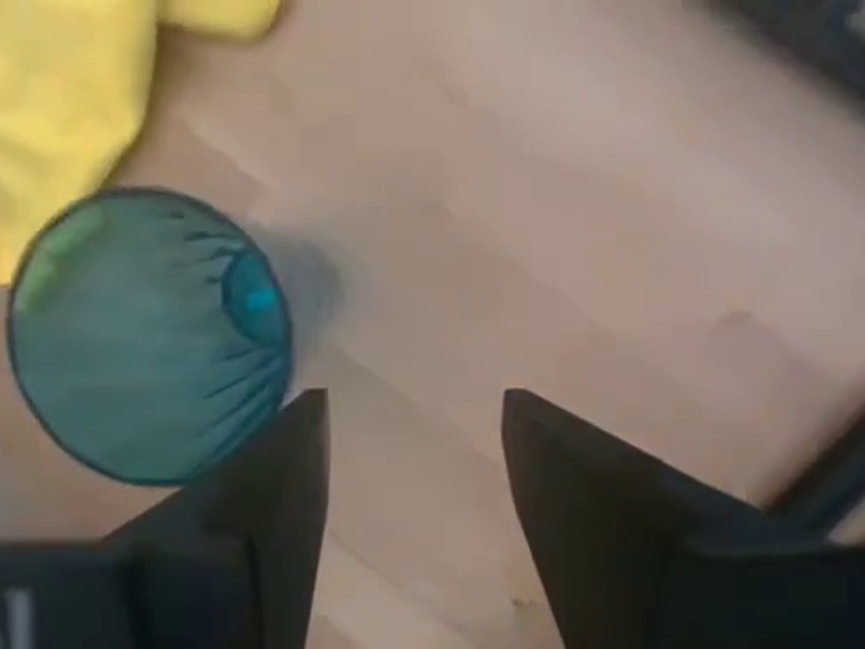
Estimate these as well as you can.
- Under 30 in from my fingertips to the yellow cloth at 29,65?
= yes
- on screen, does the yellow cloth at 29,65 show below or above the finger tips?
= above
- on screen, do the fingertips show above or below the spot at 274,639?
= above
